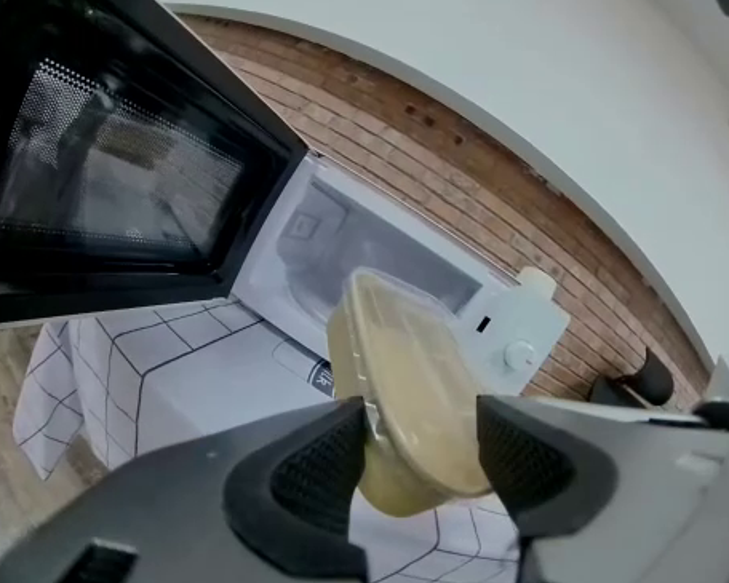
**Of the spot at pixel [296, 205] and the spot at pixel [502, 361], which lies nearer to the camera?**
The spot at pixel [502, 361]

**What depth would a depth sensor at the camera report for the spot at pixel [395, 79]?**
657 millimetres

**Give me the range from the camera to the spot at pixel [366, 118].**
696 millimetres

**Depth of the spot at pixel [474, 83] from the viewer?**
503 millimetres

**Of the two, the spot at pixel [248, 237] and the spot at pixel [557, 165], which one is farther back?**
The spot at pixel [557, 165]

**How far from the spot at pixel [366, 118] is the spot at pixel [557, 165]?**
617 millimetres

